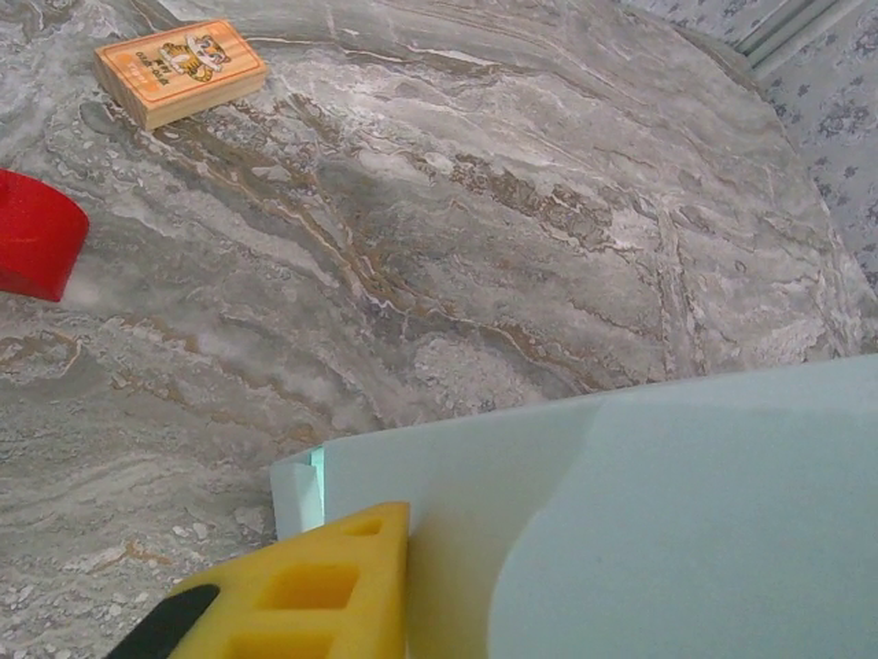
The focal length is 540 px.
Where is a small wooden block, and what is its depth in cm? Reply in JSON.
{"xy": [166, 76], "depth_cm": 21.0}
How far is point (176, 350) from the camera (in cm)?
18.8
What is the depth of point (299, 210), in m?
0.23
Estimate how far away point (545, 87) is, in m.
0.37
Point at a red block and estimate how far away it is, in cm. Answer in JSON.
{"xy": [44, 227], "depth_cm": 16.6}
